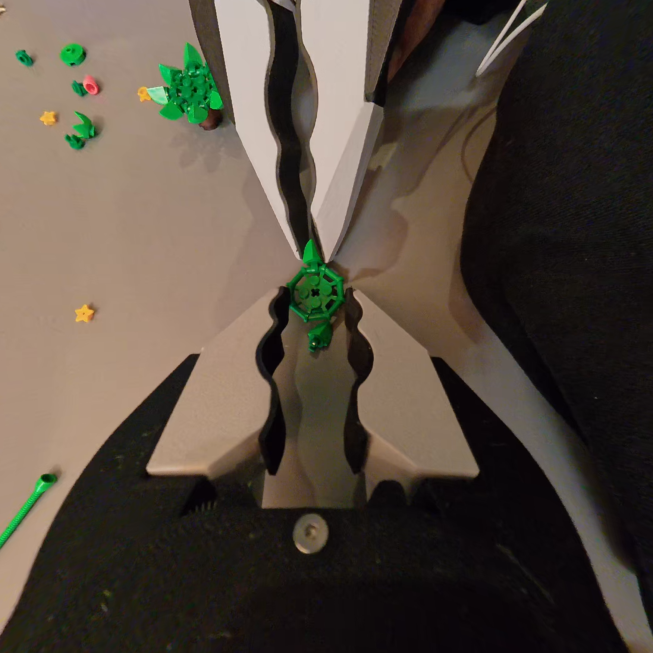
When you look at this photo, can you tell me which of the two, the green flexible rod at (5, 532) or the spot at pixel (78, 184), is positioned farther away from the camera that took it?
spot at pixel (78, 184)
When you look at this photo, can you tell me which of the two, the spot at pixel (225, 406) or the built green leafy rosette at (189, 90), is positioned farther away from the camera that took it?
built green leafy rosette at (189, 90)
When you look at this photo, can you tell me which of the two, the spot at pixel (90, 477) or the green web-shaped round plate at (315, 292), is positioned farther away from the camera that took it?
green web-shaped round plate at (315, 292)
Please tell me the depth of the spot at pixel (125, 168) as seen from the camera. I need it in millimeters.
181
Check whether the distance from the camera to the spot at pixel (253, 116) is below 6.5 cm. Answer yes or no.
no
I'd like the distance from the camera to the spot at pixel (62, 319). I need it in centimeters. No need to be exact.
16
